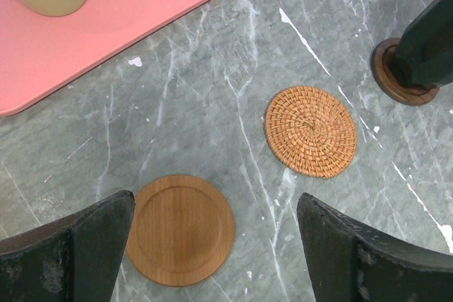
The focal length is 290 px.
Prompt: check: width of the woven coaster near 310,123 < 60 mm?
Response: No

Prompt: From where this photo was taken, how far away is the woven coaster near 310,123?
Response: 289 mm

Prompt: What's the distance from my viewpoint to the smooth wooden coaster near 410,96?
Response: 324 mm

